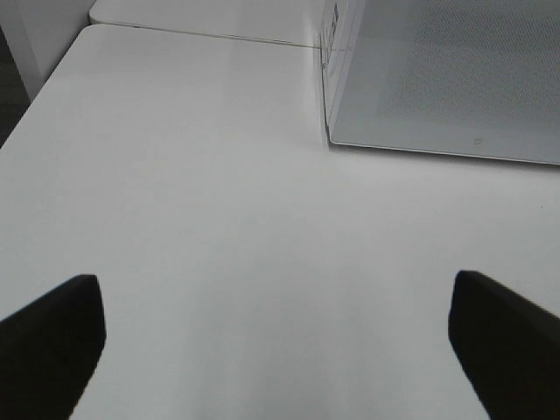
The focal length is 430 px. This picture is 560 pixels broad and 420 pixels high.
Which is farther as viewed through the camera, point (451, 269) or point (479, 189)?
point (479, 189)

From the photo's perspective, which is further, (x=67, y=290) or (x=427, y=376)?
(x=427, y=376)

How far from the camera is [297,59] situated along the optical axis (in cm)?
65.0

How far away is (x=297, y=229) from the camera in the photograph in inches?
16.83

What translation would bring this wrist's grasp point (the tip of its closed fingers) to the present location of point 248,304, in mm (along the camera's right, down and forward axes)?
(-26, 65, 246)

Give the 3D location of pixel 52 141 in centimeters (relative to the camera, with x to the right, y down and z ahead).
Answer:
(-24.7, -5.4, 47.7)

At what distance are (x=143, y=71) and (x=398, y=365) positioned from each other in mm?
474

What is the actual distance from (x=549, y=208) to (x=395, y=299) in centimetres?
22.5

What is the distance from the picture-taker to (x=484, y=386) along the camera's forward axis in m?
0.107

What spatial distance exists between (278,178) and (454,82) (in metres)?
0.204

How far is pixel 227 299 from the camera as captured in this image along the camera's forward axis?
0.367 metres

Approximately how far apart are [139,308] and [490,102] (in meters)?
0.397

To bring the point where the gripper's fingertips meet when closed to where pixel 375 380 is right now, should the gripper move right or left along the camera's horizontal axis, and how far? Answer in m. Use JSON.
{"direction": "right", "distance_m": 0.075}

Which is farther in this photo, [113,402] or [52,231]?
[52,231]

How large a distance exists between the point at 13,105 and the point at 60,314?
1.674m

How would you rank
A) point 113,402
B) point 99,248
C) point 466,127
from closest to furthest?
point 113,402
point 99,248
point 466,127

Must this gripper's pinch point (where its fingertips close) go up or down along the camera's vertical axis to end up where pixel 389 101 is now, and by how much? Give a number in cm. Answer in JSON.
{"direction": "up", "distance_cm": 12.6}

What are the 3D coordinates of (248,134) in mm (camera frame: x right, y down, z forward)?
(-37, -68, 520)

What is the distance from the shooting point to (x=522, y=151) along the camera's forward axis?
502mm

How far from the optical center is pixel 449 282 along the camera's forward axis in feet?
1.315

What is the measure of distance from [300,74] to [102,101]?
26.8 cm

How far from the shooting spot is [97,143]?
1.581 feet

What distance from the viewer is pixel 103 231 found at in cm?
40.2

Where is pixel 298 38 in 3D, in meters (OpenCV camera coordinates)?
(0.033, -0.248, 0.703)

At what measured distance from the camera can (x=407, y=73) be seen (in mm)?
428

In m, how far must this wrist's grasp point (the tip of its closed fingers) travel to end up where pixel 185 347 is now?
0.245

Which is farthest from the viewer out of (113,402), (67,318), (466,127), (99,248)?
(466,127)
